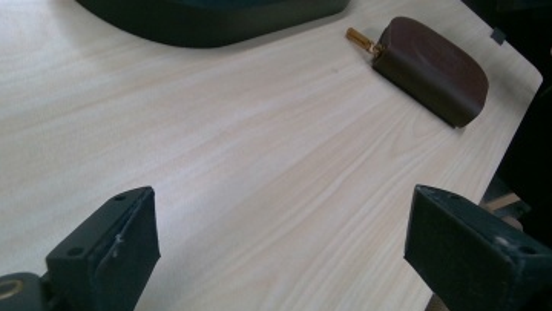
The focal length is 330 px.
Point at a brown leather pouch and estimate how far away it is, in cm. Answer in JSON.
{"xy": [425, 65], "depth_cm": 27.6}
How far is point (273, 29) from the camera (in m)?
0.255
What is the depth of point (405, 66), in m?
0.275
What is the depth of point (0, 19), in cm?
16.8
